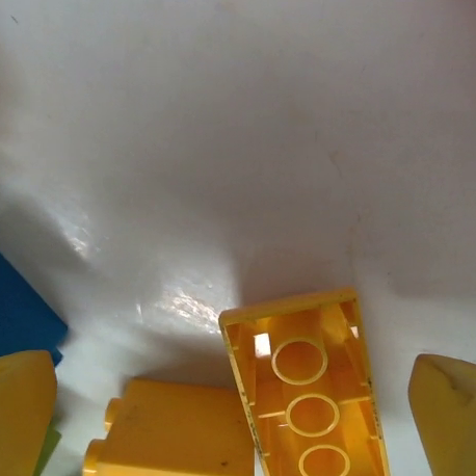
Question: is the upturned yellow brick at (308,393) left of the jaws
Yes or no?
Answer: no

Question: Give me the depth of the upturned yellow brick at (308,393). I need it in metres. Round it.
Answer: 0.10

